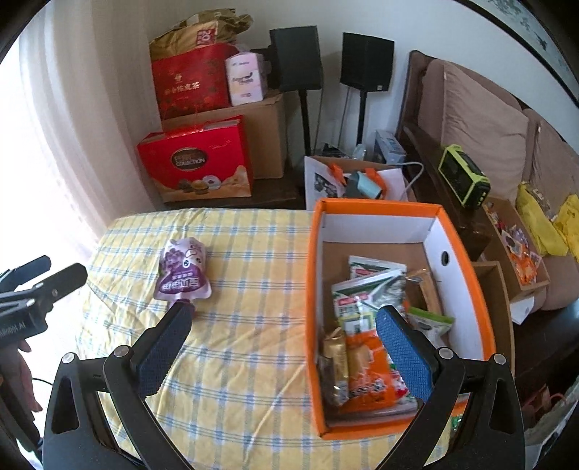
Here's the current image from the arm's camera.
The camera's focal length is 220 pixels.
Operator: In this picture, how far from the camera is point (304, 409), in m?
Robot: 0.176 m
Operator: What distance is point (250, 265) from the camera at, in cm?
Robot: 29.6 cm
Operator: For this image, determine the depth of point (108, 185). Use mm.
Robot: 395 mm
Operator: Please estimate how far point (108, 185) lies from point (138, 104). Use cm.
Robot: 28.7 cm
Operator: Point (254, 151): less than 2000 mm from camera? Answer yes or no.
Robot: Yes
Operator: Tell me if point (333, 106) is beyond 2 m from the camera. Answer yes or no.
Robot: No
